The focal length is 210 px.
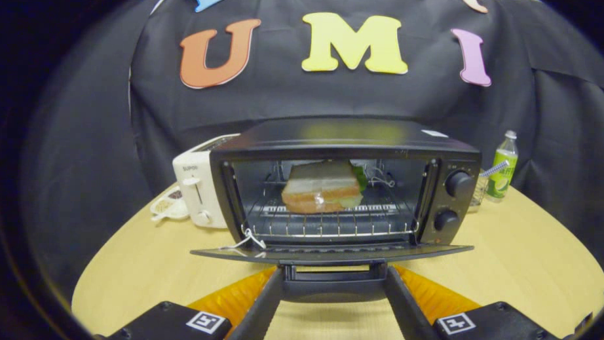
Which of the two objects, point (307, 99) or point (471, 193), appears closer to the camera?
point (471, 193)

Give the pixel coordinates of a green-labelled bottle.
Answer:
[502, 172]

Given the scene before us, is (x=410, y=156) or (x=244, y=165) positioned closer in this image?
(x=410, y=156)

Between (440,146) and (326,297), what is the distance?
0.661ft

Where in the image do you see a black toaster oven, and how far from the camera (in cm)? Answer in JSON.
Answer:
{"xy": [338, 136], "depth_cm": 24.3}

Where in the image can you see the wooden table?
(521, 257)

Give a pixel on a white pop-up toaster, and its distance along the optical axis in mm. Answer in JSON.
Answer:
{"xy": [195, 188], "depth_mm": 329}

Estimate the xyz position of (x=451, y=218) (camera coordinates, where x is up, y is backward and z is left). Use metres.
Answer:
(-0.063, -0.206, -0.177)

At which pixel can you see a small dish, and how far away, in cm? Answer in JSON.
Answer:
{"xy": [169, 207], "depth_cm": 43.5}

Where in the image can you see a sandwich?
(322, 188)

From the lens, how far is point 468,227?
28.0 cm

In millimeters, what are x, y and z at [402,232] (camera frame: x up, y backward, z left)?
(-97, -258, -136)

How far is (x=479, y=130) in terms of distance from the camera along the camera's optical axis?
59.0 cm

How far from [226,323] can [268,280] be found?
0.06 m

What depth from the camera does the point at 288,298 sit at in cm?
12.7

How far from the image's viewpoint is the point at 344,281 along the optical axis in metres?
0.12

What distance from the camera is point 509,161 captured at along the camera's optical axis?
302mm

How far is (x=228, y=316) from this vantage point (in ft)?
0.25

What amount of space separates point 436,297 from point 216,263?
0.957 ft

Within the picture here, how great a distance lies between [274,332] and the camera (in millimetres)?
159

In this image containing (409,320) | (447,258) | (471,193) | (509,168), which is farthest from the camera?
(509,168)

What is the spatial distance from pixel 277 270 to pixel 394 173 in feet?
0.95

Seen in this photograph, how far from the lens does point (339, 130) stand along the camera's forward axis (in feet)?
0.94
